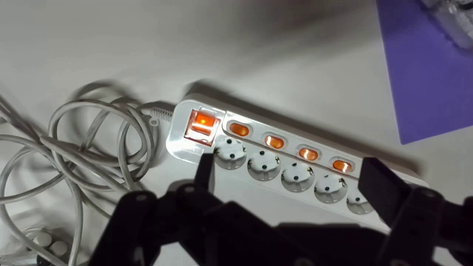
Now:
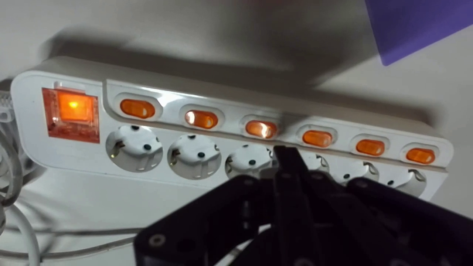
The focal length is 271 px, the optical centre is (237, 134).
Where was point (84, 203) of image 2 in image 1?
hidden
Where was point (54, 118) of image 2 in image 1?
[190, 127]
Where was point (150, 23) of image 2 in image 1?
[251, 83]
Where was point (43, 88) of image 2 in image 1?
[192, 110]
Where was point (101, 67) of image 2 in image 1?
[221, 103]
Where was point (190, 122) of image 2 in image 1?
[267, 142]
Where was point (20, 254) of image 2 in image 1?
hidden
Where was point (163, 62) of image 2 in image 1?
[252, 106]
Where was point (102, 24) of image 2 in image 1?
[223, 80]
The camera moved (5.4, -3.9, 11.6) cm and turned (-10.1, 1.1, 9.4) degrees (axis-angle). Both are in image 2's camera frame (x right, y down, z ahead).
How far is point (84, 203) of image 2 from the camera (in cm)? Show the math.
Match in image 1: hidden, so can't triangulate
Estimated depth ~ 26.0 cm
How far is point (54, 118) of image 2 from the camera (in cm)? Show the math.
Match in image 1: (190, 127)
Lens distortion: small
With the camera's turn undone = (190, 127) rotated by (10.1, -1.1, -9.4) degrees = (179, 87)
Disparity in x = 179 - 54 = 125 px
Pixels from centre = 179 - 237 = -58 px
Depth = (focal length * move right - pixels from centre * move ahead) / disparity = (271 * 5.4 - (-58) * 11.6) / 125 = (1463.4 - (-672.8)) / 125 = 2136.2 / 125 = 17.1 cm
